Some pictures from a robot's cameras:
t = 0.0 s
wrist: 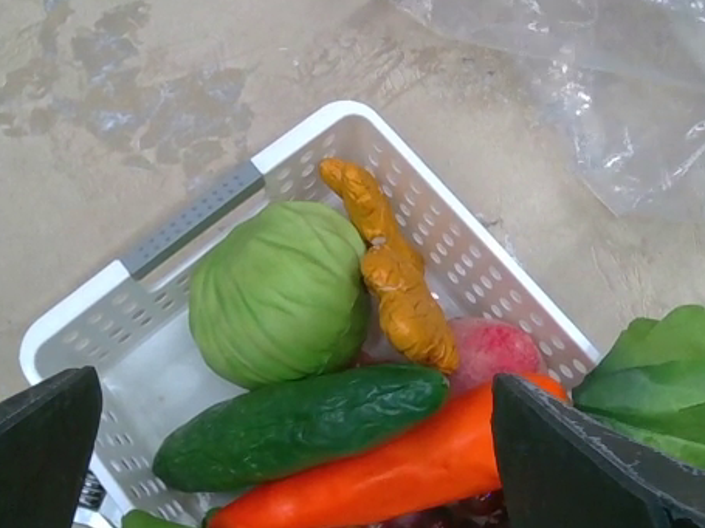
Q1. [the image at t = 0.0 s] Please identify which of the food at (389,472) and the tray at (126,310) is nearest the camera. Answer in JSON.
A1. {"value": "food"}

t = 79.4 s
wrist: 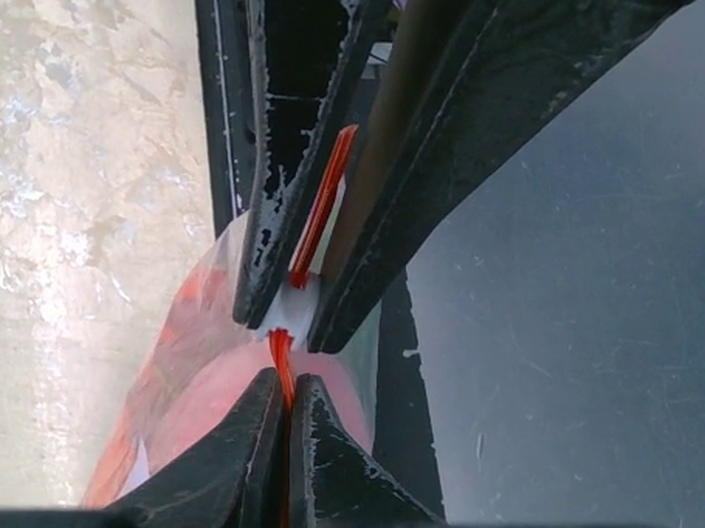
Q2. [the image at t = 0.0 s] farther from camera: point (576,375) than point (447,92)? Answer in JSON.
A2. {"value": false}

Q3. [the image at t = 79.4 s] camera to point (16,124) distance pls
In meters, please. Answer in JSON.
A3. {"value_m": 0.427}

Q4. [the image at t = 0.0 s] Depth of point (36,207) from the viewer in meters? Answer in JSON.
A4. {"value_m": 0.403}

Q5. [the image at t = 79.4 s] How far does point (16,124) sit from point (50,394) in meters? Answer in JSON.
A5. {"value_m": 0.178}

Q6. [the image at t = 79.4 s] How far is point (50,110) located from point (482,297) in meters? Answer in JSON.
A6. {"value_m": 0.321}

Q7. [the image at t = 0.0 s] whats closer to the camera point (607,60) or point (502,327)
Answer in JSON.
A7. {"value": "point (502,327)"}

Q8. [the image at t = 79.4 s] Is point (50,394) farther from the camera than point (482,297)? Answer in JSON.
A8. {"value": false}

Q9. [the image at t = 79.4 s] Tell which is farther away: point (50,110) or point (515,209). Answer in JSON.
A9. {"value": "point (515,209)"}

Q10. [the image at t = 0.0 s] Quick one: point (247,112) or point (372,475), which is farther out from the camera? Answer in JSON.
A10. {"value": "point (247,112)"}

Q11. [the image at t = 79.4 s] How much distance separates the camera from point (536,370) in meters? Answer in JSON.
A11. {"value_m": 0.471}

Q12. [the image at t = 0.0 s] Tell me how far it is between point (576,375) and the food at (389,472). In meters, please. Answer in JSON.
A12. {"value_m": 0.109}

